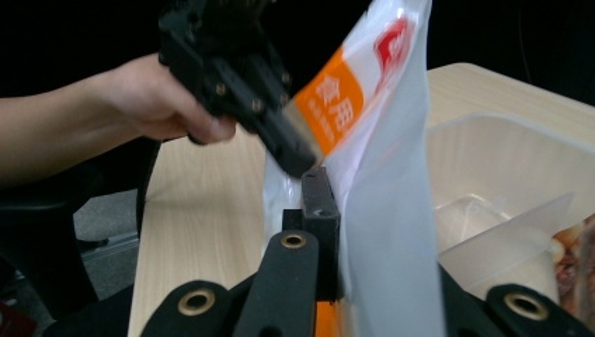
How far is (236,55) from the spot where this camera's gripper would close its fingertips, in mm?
132

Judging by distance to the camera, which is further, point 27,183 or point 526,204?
point 27,183

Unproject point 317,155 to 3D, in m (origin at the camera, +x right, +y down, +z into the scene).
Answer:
(0.011, -0.007, 0.166)

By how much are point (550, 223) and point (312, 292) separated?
0.856 feet

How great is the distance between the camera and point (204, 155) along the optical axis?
0.45m

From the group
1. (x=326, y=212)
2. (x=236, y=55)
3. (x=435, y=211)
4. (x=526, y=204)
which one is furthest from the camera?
(x=435, y=211)

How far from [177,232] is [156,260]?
0.04 metres

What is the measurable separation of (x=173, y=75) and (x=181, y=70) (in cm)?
1.1

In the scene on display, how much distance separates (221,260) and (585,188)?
0.30 meters

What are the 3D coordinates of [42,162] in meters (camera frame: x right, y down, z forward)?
(-0.264, -0.006, 0.314)

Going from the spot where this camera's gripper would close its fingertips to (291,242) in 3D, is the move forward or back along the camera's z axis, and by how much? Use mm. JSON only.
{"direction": "back", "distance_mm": 40}

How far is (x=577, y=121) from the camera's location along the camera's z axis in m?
0.39

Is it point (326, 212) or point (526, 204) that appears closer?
point (326, 212)

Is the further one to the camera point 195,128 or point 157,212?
point 157,212

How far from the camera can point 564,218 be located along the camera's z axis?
234 millimetres

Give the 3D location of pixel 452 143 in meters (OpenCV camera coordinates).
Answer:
(0.141, -0.022, 0.275)

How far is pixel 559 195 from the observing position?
21.6cm

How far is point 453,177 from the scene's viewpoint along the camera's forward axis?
29.7 cm

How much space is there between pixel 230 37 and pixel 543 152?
0.820ft

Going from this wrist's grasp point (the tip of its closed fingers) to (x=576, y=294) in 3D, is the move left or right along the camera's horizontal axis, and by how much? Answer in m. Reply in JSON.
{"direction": "right", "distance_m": 0.163}

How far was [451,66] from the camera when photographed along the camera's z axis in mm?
583

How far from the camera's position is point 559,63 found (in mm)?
1130

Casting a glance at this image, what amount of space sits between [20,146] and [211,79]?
0.821 ft

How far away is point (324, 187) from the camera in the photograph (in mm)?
96

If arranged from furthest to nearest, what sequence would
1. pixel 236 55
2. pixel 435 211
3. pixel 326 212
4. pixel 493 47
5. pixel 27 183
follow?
pixel 493 47, pixel 27 183, pixel 435 211, pixel 236 55, pixel 326 212

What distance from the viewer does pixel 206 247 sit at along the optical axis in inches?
12.12

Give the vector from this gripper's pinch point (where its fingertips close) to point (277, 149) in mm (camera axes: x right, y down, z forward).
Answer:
(-20, -17, 65)
